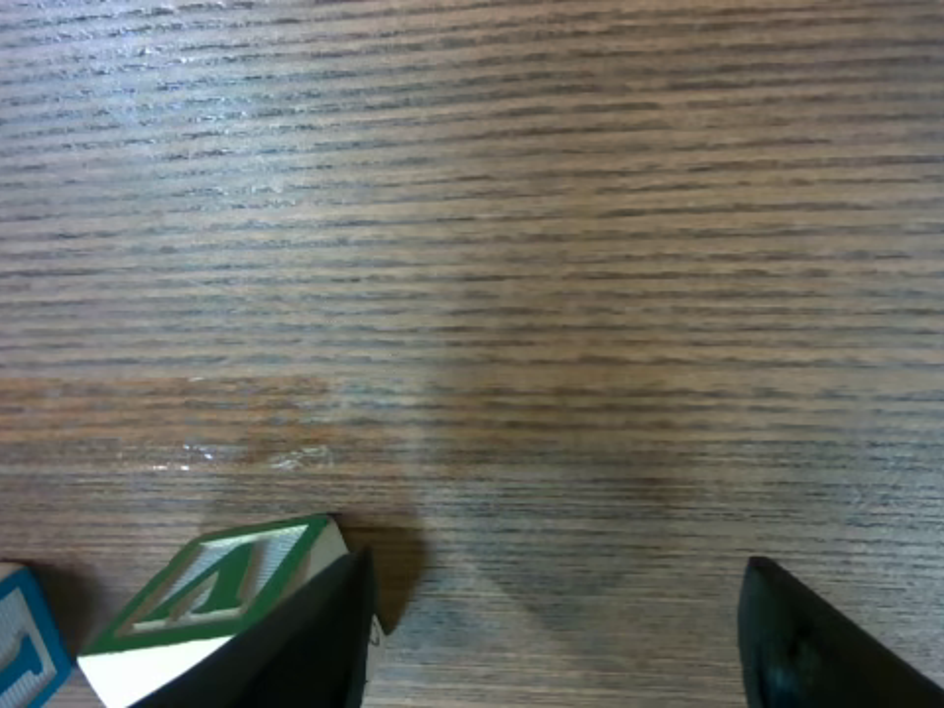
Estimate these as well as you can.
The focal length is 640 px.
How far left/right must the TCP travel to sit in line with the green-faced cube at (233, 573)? left: 5 cm
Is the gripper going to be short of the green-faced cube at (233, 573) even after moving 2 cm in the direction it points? no
